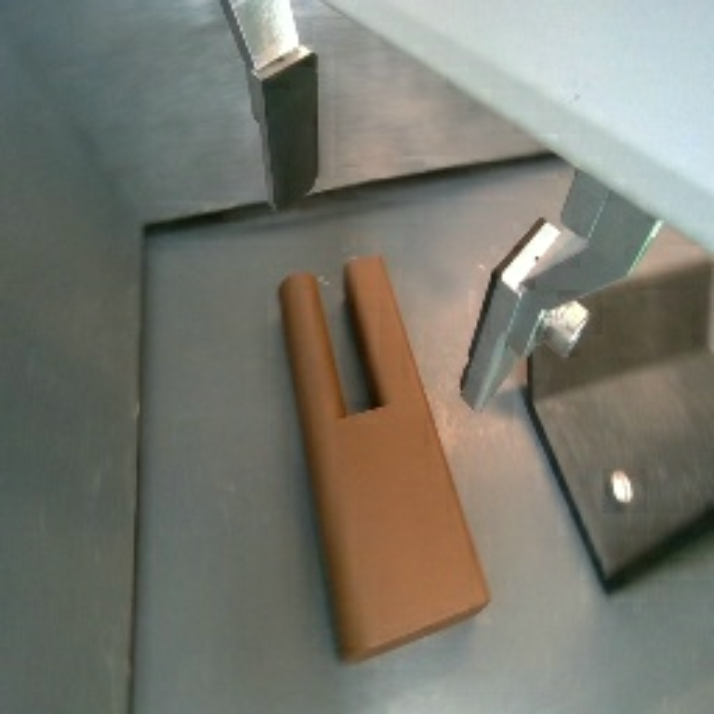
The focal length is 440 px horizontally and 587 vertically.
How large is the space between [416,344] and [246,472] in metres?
0.111

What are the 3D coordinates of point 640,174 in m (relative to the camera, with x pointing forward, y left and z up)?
(0.059, -0.039, 0.019)

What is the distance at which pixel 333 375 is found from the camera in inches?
8.76

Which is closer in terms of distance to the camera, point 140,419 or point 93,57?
point 140,419

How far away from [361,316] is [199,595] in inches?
5.05

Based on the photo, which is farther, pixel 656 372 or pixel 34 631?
pixel 656 372

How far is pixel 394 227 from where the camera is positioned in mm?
300

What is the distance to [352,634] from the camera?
16.8 centimetres

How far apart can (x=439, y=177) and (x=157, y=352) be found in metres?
0.215

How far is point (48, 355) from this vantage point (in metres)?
0.196

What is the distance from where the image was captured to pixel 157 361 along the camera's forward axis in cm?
24.5

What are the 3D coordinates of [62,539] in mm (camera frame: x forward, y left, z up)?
(171, 113, -53)

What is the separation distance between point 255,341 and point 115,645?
0.427 ft

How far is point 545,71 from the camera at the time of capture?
6.3 centimetres

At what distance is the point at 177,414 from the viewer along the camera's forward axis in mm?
231

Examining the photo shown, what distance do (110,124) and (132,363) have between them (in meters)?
0.122

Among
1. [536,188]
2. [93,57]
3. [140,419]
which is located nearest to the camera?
[140,419]

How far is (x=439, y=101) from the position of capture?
1.008 feet

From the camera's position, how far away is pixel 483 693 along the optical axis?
18.0cm

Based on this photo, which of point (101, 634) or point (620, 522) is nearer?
point (101, 634)

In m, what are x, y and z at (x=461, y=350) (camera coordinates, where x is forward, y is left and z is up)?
(0.257, -0.066, 0.004)

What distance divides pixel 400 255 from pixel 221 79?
0.142 m

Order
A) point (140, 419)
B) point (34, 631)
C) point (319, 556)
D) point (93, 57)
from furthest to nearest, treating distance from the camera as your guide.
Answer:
point (93, 57) > point (140, 419) > point (319, 556) > point (34, 631)
